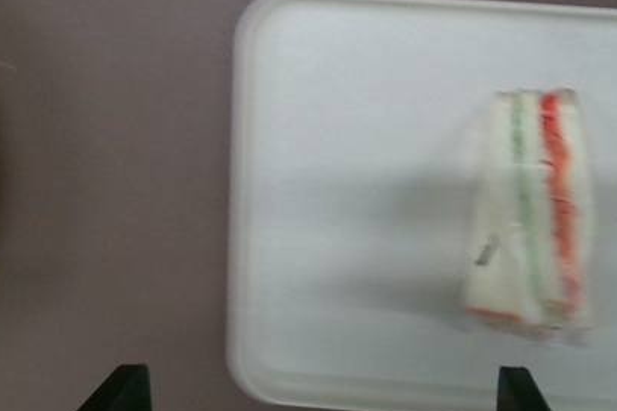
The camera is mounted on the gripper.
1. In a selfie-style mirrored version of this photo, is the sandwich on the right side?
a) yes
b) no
b) no
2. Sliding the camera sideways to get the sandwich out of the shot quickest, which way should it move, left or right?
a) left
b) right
a) left
